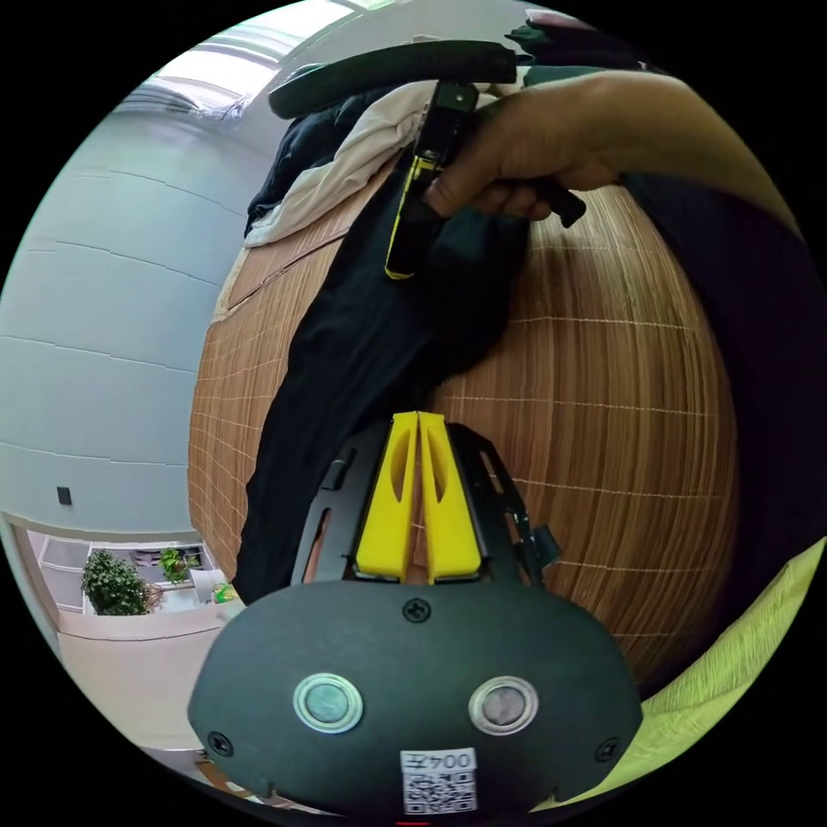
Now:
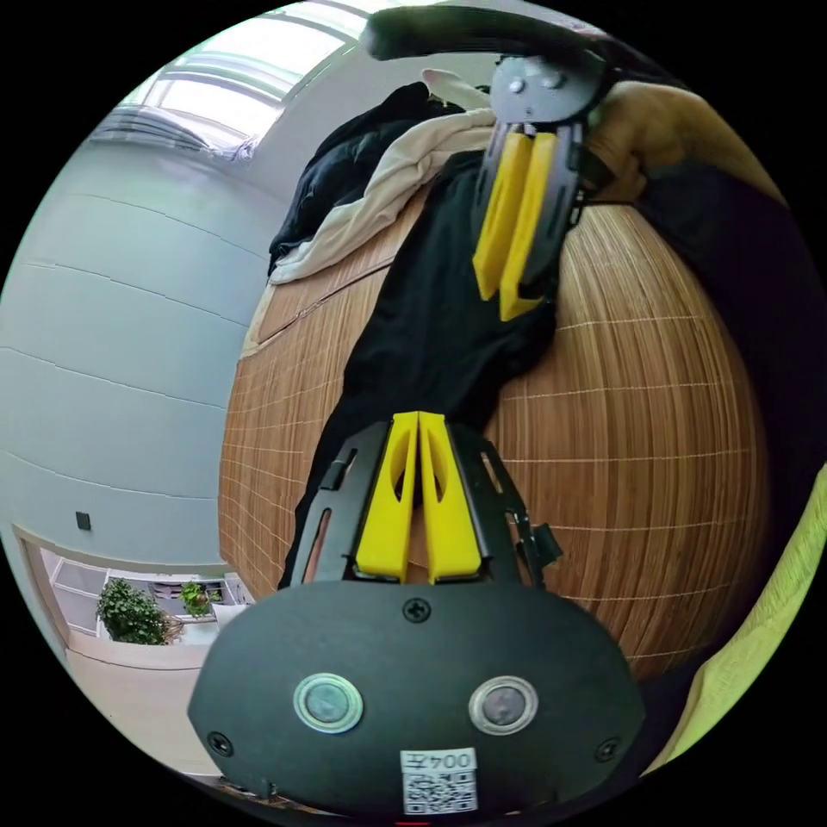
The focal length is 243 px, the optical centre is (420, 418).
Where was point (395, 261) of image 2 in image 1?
[350, 232]
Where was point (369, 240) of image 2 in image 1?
[337, 205]
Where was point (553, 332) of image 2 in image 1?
[505, 325]
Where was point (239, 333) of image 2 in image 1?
[214, 295]
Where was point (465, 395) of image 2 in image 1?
[396, 389]
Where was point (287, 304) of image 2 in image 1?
[256, 269]
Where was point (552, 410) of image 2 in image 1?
[489, 415]
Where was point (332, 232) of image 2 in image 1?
[299, 196]
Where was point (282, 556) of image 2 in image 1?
[239, 529]
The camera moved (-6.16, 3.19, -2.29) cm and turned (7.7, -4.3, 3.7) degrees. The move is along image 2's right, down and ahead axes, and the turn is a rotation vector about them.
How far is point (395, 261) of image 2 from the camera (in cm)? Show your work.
Same point in image 1: (350, 232)
Lens distortion: too large to triangulate
Depth by eye ≈ 40.2 cm
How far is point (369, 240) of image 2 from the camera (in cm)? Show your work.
Same point in image 1: (337, 205)
Lens distortion: too large to triangulate
Depth by eye ≈ 54.7 cm
